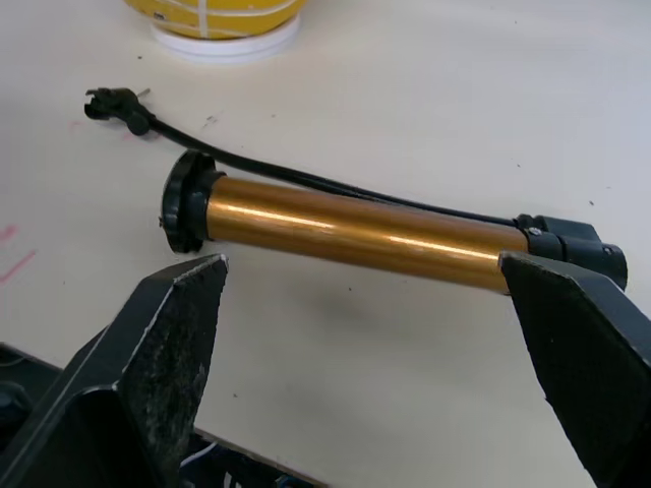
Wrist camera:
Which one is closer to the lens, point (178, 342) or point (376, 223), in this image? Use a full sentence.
Of point (376, 223) and point (178, 342), the one nearer the lens is point (178, 342).
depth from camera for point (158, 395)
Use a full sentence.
The camera sees point (158, 395) at a depth of 0.063 m.
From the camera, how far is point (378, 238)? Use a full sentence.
The z-distance from the camera to point (378, 238) is 0.165 m.
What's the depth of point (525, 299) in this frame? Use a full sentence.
Point (525, 299) appears at a camera distance of 0.090 m.
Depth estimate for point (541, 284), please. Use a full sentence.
The camera depth at point (541, 284) is 0.083 m.
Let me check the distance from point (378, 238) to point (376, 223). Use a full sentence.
Point (376, 223) lies at a distance from point (378, 238) of about 0.007 m.
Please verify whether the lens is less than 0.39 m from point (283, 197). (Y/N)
Y.
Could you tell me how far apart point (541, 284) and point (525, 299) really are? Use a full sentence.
The distance of point (541, 284) from point (525, 299) is about 0.008 m.
